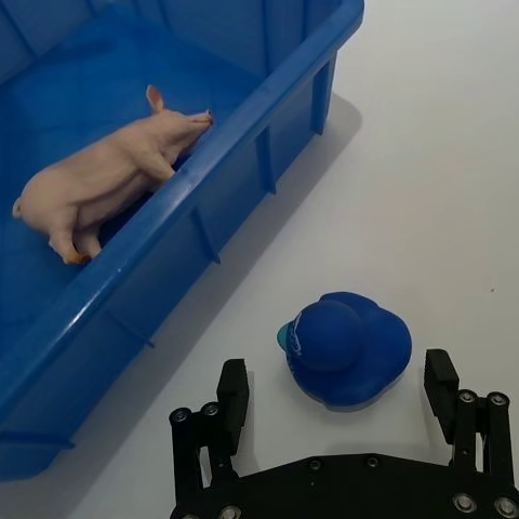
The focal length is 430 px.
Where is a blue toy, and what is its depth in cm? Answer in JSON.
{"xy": [348, 348], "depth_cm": 15.5}
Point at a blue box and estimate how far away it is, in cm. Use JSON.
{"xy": [67, 65], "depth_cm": 24.0}
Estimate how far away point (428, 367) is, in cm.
16.7
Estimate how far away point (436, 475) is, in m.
0.106
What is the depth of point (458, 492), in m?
0.101
